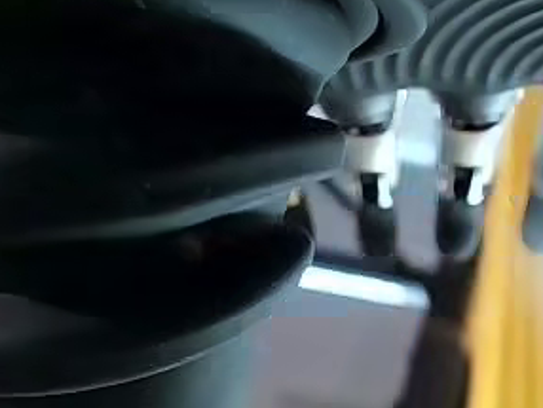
Question: What depth would a depth sensor at the camera report for the spot at (209, 329) in millimetres?
Answer: 64 millimetres.

Question: How far away from the viewer does the spot at (133, 240) sit in millimetres?
Answer: 65 millimetres.

Question: Please verify whether the lens is less than 40 millimetres from the spot at (278, 190). Return a boolean.
Answer: False

Question: Give me the depth of the spot at (198, 370). I need it in millimetres.
Answer: 72 millimetres.

